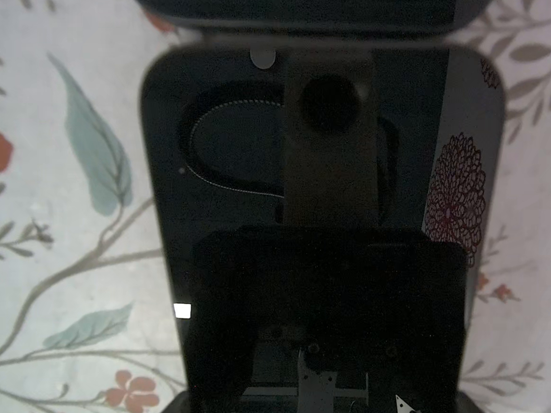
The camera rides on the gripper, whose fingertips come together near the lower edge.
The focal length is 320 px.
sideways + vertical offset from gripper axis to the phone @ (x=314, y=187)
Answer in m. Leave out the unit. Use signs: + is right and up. (-0.001, 0.062)
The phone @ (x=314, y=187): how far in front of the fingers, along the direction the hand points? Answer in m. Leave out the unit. 0.007
